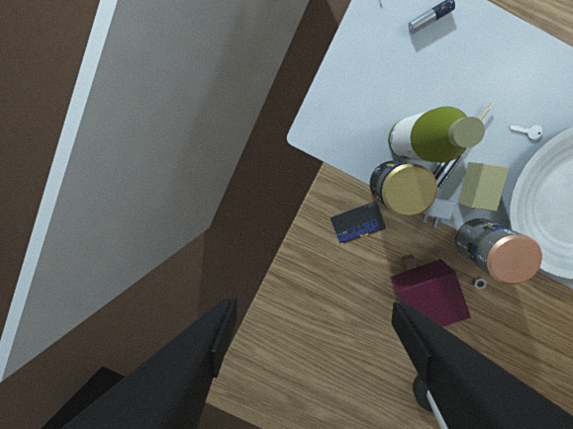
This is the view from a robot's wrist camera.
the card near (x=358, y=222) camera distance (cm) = 54
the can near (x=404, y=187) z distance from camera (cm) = 41
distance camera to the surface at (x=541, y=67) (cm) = 46
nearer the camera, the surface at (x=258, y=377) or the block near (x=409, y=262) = block near (x=409, y=262)
